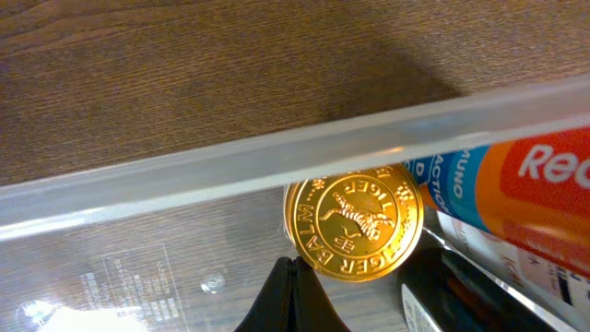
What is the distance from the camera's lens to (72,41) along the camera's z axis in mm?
127

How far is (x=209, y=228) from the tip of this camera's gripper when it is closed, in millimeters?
61

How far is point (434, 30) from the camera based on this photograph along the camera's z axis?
13.1 centimetres

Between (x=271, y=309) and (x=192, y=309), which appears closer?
(x=271, y=309)

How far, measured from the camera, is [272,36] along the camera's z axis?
12.9 centimetres

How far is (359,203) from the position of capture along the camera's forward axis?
9.0 centimetres

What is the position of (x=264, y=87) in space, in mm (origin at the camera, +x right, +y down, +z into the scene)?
(-14, -35, 132)

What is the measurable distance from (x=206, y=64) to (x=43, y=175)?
9.1 cm

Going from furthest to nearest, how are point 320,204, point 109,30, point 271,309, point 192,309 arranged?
point 192,309 > point 109,30 > point 320,204 > point 271,309

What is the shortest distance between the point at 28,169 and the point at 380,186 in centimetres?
15.4

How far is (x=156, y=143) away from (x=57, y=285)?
86mm

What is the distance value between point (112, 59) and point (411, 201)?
13.4 cm

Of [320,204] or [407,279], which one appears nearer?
[320,204]

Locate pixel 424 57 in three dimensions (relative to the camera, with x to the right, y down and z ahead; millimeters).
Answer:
(57, -49, 133)

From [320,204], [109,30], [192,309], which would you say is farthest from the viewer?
[192,309]

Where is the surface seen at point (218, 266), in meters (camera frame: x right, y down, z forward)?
(-0.038, 0.048, 0.145)

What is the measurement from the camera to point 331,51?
131 mm

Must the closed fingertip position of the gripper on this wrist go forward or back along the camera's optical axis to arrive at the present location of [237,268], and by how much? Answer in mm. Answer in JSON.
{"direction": "forward", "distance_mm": 50}

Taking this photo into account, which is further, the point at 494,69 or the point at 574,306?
the point at 494,69

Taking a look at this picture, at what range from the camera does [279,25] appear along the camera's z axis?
0.129 m

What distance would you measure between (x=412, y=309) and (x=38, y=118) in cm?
18.4

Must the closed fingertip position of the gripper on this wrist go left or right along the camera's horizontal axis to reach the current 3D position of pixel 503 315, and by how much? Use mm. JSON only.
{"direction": "right", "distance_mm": 68}

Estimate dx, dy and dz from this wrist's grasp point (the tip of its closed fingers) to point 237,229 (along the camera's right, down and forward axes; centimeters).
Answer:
(-2.7, -0.4, 4.7)

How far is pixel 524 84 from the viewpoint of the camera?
0.446 ft

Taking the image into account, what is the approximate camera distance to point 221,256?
0.472 feet

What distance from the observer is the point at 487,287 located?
0.107 meters

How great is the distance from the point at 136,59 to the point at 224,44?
0.127ft
